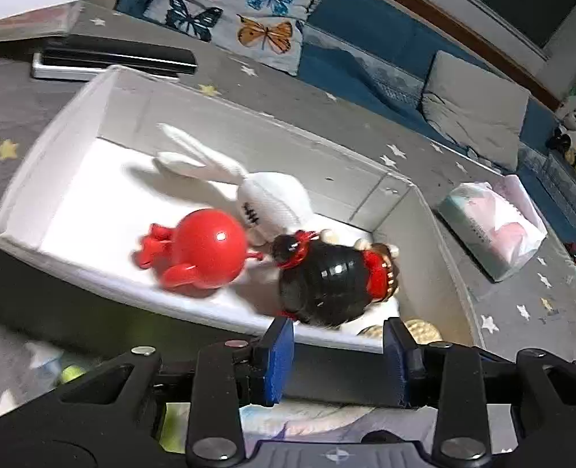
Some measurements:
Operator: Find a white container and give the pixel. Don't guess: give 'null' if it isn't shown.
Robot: [51, 159]
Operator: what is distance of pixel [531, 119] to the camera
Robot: 2.103 m
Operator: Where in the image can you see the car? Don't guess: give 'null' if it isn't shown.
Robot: null
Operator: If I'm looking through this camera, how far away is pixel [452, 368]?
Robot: 0.088 m
